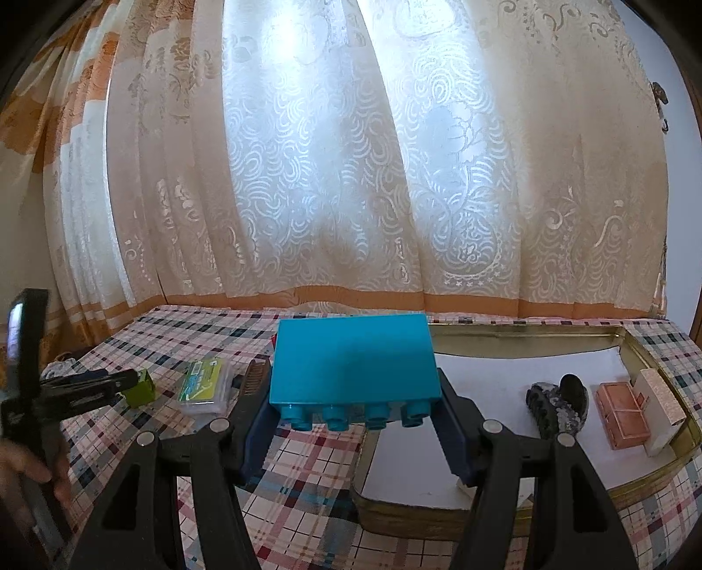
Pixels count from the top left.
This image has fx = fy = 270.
### Pixel x=216, y=386 or pixel x=259, y=219, farther from camera?
It would be pixel x=259, y=219.

### does pixel x=298, y=460 sit further than 0.082 meters away from the lens
(Y/N)
Y.

### In terms of distance to the camera, which is greater: pixel x=448, y=268 or pixel x=235, y=306?
Pixel x=235, y=306 is the more distant one.

